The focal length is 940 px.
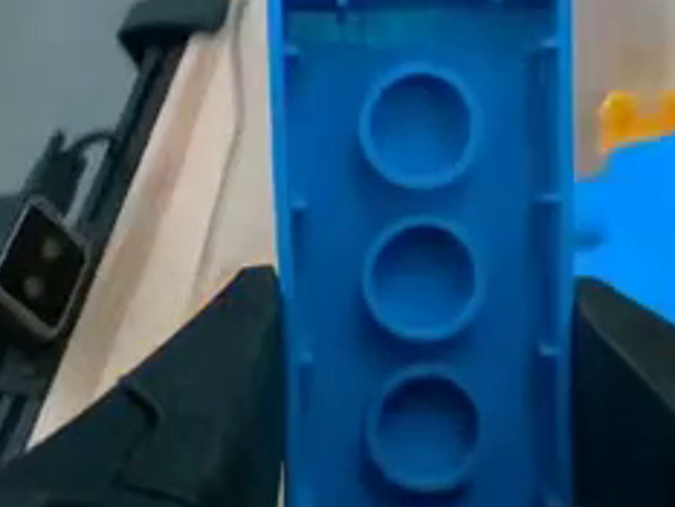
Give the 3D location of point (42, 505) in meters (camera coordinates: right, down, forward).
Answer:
(-0.012, 0.010, 0.039)

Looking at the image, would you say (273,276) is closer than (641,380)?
No

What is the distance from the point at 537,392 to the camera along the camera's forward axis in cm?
10.0

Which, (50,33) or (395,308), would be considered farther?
(50,33)

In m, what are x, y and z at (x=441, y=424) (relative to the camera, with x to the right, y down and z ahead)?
(0.011, 0.017, 0.099)

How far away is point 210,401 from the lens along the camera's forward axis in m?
0.075

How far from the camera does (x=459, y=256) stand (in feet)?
0.321

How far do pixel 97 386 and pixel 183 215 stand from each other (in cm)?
8.2

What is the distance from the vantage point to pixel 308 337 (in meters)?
0.098

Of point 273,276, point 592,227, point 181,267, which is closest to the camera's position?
point 273,276

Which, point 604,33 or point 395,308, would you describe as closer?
point 395,308

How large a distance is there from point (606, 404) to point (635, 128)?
10.48 inches

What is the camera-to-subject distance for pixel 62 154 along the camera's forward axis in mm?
403

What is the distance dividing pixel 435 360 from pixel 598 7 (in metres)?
0.346

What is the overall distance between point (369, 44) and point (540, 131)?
0.020 meters

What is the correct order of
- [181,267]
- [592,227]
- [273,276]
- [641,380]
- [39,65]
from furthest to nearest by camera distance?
[39,65], [181,267], [592,227], [273,276], [641,380]

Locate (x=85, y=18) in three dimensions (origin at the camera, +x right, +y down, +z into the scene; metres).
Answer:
(-0.526, -0.489, 1.919)

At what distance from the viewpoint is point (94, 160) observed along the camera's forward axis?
436 mm

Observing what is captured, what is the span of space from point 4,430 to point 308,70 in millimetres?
319

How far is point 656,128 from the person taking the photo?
1.082 feet

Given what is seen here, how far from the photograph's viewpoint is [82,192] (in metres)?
0.433

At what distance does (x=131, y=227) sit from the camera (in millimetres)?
417
